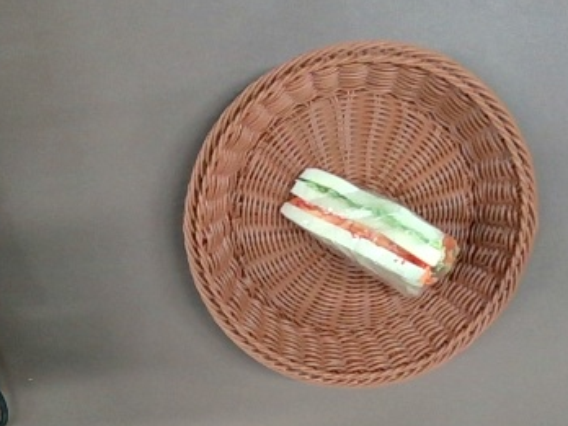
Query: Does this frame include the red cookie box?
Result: No.
